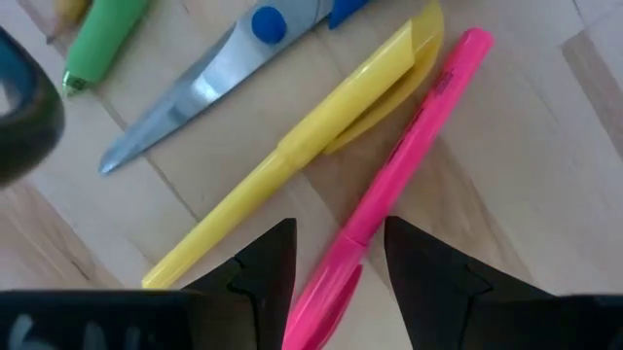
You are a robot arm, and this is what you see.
Comparing how far pixel (x=32, y=269) and pixel (x=436, y=123) are from the camera, the farther is pixel (x=32, y=269).
In the real scene, pixel (x=32, y=269) and pixel (x=91, y=66) are separated by 0.089 meters, point to point.
Pixel (x=91, y=66) lies at roughly 0.103 meters from the camera.
